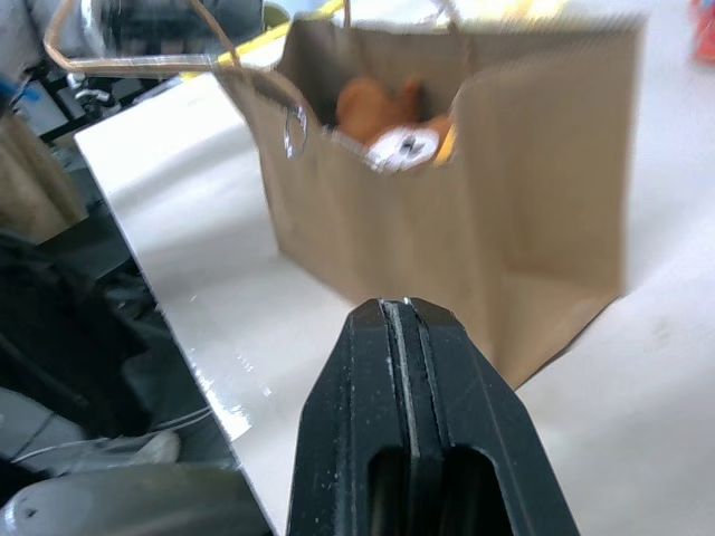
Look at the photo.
When the spot at pixel <228, 338> and the spot at pixel <174, 271> are compared by distance to the camera, the closer is the spot at pixel <228, 338>.
When the spot at pixel <426, 111> and the spot at pixel <99, 173> are compared by distance to the camera, the closer is the spot at pixel <426, 111>.
When the spot at pixel <186, 255> and the spot at pixel <363, 108> are compared by distance to the camera, the closer is the spot at pixel <363, 108>.
The direct distance between the spot at pixel <228, 338> and the spot at pixel <363, 108> works out to 7.4 inches.
Straight-line distance, the spot at pixel <174, 271> to the spot at pixel <426, 111>: 9.4 inches.
The estimated depth of the spot at pixel <358, 109> from the camera is 12.4 inches.
Straight-line distance, the spot at pixel <186, 255> to the spot at pixel <358, 109>: 7.6 inches.
